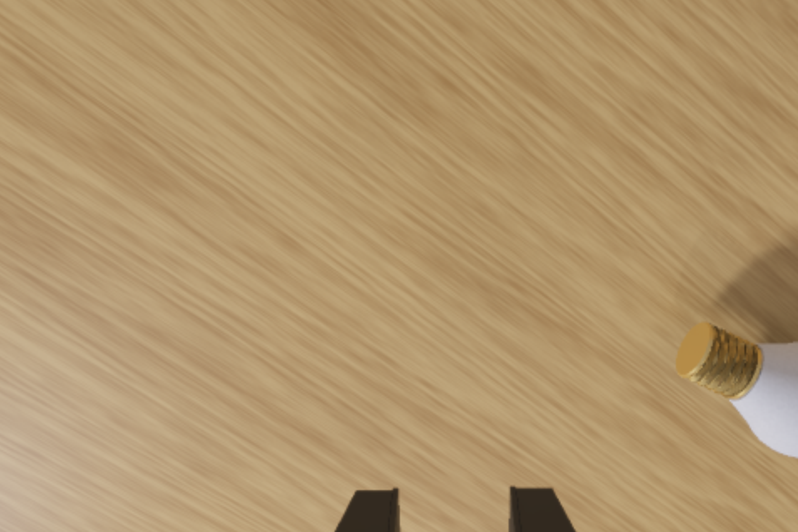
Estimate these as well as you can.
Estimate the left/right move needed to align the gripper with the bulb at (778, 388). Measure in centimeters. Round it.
7 cm to the right
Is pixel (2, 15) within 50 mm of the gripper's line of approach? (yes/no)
No
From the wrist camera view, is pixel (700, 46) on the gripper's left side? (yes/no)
No
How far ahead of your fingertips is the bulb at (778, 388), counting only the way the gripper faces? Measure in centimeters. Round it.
5 cm
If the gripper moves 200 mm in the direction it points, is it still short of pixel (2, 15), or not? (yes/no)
No
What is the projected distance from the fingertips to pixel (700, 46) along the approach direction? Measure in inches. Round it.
3 in
